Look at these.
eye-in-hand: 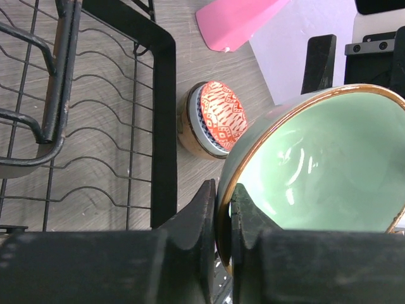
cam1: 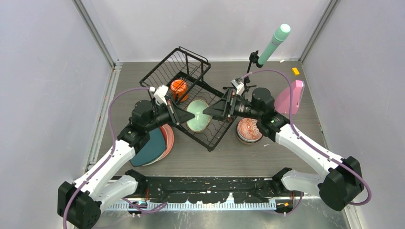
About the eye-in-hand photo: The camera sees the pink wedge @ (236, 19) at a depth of 0.541 m.
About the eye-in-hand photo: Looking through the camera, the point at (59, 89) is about 0.084 m away.
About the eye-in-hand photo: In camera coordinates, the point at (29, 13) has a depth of 0.324 m.
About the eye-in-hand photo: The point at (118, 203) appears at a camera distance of 0.347 m.
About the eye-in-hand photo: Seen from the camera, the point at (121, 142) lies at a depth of 0.368 m.
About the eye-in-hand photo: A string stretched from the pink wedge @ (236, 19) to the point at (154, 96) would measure 0.262 m.
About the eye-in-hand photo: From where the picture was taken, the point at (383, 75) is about 0.206 m away.
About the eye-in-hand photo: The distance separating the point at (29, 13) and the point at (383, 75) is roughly 0.372 m.
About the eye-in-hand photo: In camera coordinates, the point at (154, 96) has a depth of 0.417 m.
